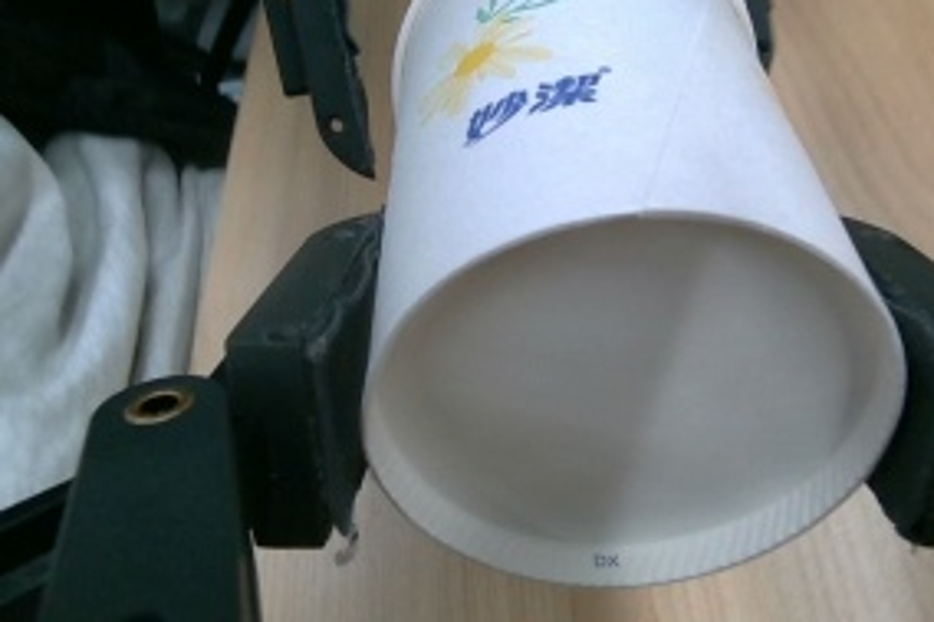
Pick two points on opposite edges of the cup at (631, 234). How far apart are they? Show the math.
Actual span ≈ 4.7 cm
Opposite edges: (374, 355), (803, 154)
Span in the image = √((803 - 374)² + (355 - 154)²) = 474 px
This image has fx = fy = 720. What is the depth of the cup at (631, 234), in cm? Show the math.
Depth = focal length · actual span / span in the image = 720 · 4.7 / 474 = 7.1 cm
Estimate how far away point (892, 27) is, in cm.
28.9
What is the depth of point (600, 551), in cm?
8.1
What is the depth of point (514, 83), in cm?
7.4
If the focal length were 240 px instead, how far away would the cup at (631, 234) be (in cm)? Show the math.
Depth = focal length · actual span / span in the image = 240 · 4.7 / 474 = 2.4 cm
